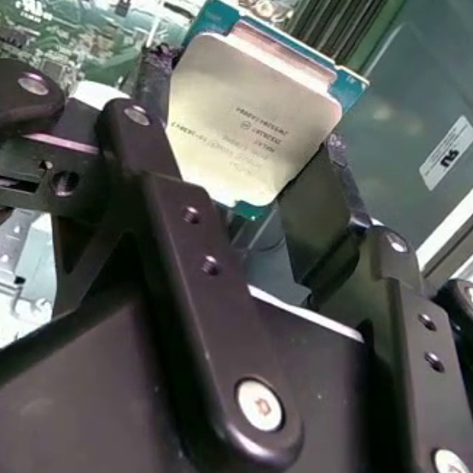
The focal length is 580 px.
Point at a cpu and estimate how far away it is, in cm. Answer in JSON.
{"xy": [249, 125], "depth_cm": 14.9}
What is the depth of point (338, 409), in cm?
7.7
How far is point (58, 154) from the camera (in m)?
0.11
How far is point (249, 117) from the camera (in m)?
0.15
